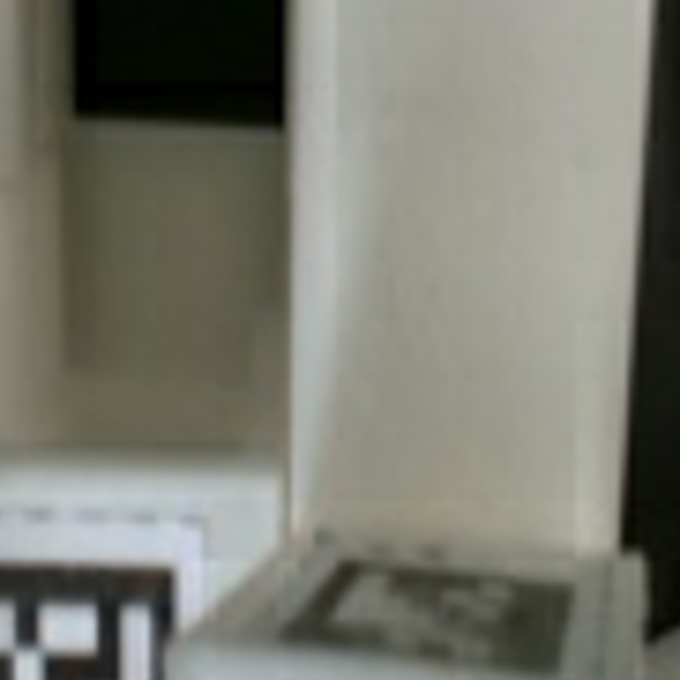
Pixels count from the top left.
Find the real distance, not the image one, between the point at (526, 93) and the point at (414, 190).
0.4 in.
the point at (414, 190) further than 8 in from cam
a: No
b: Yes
a
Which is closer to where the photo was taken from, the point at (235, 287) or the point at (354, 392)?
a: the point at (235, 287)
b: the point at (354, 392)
b
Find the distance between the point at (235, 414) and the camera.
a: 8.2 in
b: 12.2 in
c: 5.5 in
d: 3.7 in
a
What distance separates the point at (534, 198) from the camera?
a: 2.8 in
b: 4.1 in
b
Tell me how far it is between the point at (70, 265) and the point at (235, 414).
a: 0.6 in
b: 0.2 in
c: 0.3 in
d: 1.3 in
d
